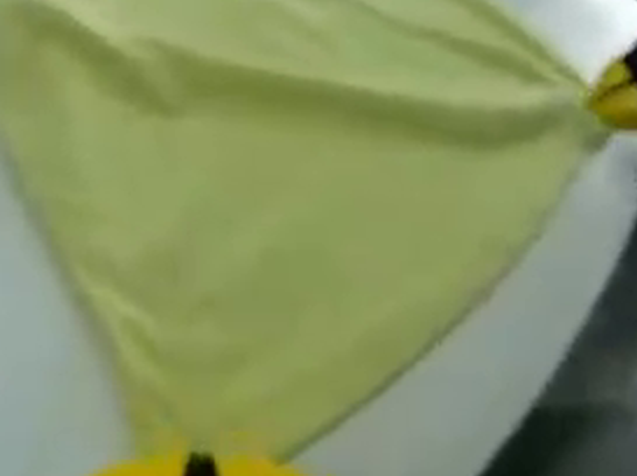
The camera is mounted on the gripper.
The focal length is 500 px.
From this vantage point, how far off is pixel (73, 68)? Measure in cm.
about 15.8 cm
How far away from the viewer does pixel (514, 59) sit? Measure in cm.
about 28.1 cm
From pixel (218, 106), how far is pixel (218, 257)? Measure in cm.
about 6.2 cm
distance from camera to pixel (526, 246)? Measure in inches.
about 8.2 in
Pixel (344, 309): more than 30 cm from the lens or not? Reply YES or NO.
NO
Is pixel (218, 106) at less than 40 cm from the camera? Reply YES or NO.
YES
